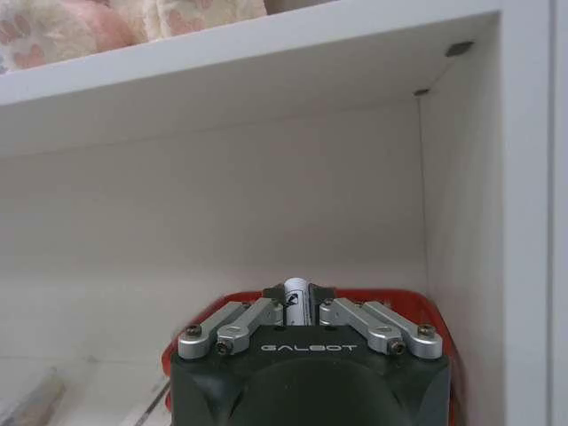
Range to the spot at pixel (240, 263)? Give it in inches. about 18.0 inches
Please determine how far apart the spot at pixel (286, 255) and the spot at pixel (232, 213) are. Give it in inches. about 3.4 inches
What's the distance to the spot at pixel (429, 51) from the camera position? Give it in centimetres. about 19.6 centimetres
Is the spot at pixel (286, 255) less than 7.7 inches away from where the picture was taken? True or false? false
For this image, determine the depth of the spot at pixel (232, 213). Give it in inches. about 17.7 inches
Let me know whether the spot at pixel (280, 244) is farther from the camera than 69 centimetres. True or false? false
